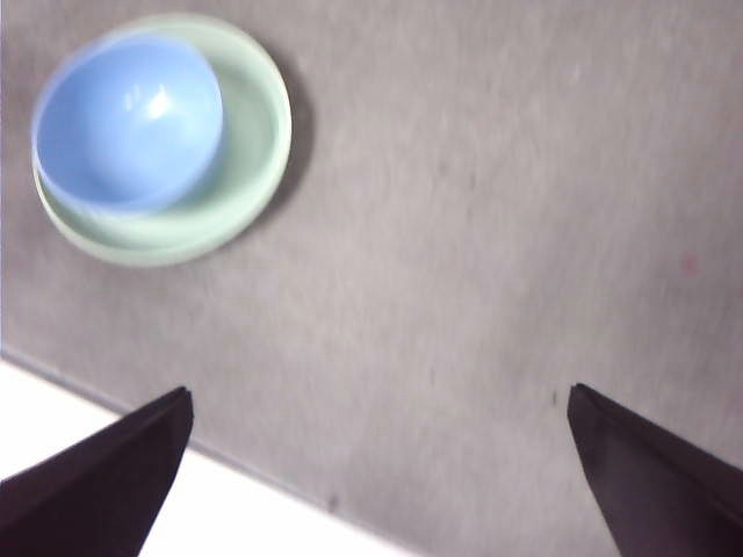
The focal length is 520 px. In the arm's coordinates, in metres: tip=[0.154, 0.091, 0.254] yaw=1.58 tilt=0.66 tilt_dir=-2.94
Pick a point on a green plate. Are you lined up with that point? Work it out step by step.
Green plate: at (174, 234)
Where the gripper would land, going straight down: (433, 418)
Error right in the image ~ -0.187 m
Error up in the image ~ 0.130 m
Image right, in the arm's axes = (cos(yaw), sin(yaw)) = (cos(1.58), sin(1.58)) = (-0.009, 1.000)
Image up, in the arm's axes = (-sin(yaw), cos(yaw)) = (-1.000, -0.009)
Move = error right * image right + error up * image up = -0.187 * (-0.009, 1.000) + 0.130 * (-1.000, -0.009) = (-0.128, -0.188) m
Goal = tip + move = (0.154, 0.091) + (-0.128, -0.188) = (0.026, -0.097) m
Distance to move = sqrt((-0.128)**2 + (-0.188)**2) = 0.227 m
Lined up (within 0.02 m)? 0.227 >= 0.02, so no
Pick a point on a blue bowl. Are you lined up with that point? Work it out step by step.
Blue bowl: at (128, 124)
Where the gripper would land, going straight down: (433, 418)
Error right in the image ~ -0.229 m
Error up in the image ~ 0.218 m
Image right, in the arm's axes = (cos(yaw), sin(yaw)) = (cos(1.58), sin(1.58)) = (-0.009, 1.000)
Image up, in the arm's axes = (-sin(yaw), cos(yaw)) = (-1.000, -0.009)
Move = error right * image right + error up * image up = -0.229 * (-0.009, 1.000) + 0.218 * (-1.000, -0.009) = (-0.216, -0.231) m
Goal = tip + move = (0.154, 0.091) + (-0.216, -0.231) = (-0.062, -0.140) m
Distance to move = sqrt((-0.216)**2 + (-0.231)**2) = 0.316 m
Lined up (within 0.02 m)? 0.316 >= 0.02, so no
